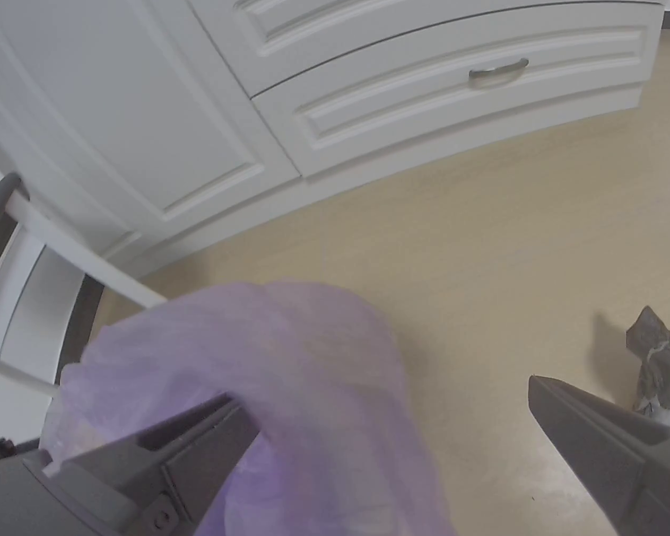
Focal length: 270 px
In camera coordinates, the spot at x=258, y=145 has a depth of 46.8 centimetres.
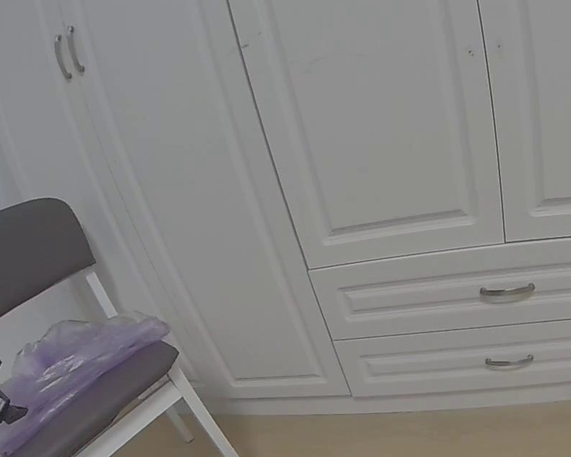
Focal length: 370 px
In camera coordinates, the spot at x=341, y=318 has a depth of 80.3 centimetres.
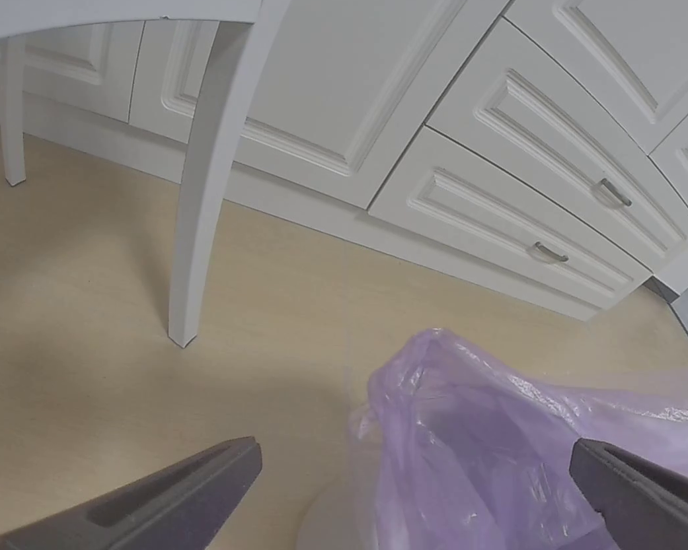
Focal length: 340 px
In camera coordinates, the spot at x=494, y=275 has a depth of 71.6 centimetres.
